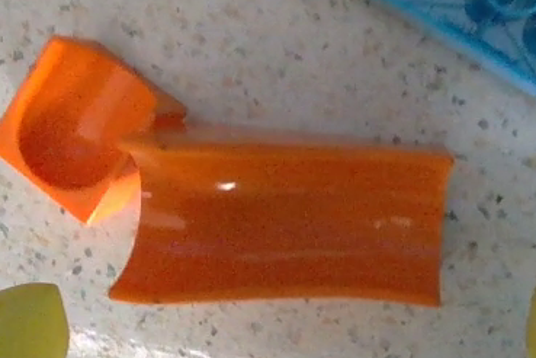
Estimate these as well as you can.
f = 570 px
After rotating the photo 90 degrees counterclockwise, is the curved orange lego seen at column 278, row 219 higher or lower than the small orange cube seen at column 76, row 127?
a) higher b) lower
Answer: a
If the camera had to face the small orange cube seen at column 76, row 127 squarely, which way would it rotate, left or right?
a) right b) left
Answer: b
